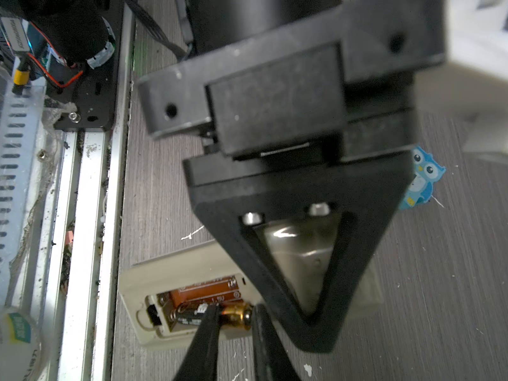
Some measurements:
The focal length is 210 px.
(1) Am I to the right of the blue owl at (429, 171), meaning I should slide left? Return a boolean.
Solution: False
(2) Forward gap along the gripper's pointing direction between gripper tips and the blue owl at (429, 171), in cm? Round it. Just the number.
Solution: 17
